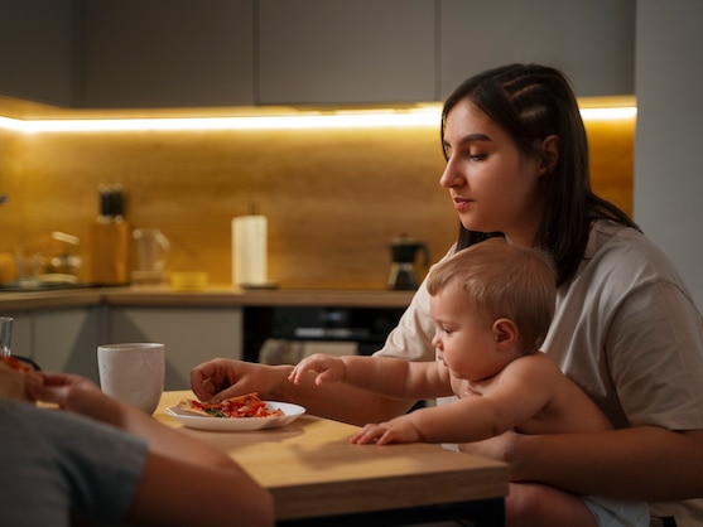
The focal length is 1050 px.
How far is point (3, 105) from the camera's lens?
4.05 m

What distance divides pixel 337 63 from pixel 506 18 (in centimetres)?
64

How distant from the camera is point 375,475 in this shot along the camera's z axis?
3.84 ft

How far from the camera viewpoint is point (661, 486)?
5.01 feet

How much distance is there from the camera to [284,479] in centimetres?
116

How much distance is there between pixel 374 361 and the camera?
6.06ft

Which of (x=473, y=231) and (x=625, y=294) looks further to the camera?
(x=473, y=231)

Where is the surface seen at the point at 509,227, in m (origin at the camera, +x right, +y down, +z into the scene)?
(0.28, -0.06, 1.88)

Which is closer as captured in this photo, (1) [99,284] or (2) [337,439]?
(2) [337,439]

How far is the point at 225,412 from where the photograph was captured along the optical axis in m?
1.58

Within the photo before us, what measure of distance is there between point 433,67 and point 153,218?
4.67ft

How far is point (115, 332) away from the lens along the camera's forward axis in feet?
12.8

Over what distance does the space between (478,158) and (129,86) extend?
102 inches

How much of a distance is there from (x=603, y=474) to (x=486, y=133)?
647mm

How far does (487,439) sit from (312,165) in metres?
3.01

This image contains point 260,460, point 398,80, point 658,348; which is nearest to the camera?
point 260,460

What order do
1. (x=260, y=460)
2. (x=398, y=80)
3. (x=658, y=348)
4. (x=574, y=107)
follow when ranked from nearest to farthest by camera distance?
1. (x=260, y=460)
2. (x=658, y=348)
3. (x=574, y=107)
4. (x=398, y=80)

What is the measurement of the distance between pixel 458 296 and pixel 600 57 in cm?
239

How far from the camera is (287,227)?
4418 millimetres

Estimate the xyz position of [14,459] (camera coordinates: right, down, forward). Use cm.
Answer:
(-27, 16, 86)

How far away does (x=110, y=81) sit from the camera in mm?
4138

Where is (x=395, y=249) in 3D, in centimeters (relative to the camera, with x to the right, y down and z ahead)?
(17, -6, 403)
